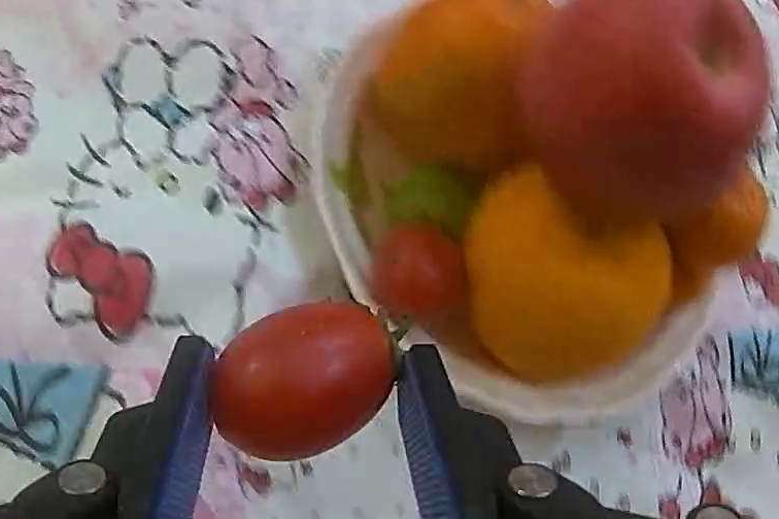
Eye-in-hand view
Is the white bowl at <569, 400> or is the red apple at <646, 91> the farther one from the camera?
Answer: The white bowl
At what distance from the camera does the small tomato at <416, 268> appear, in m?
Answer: Approximately 0.21m
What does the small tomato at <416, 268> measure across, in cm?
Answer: Approximately 3cm
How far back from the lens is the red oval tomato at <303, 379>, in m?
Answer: Approximately 0.11m
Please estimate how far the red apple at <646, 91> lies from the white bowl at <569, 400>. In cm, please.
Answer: Approximately 12cm
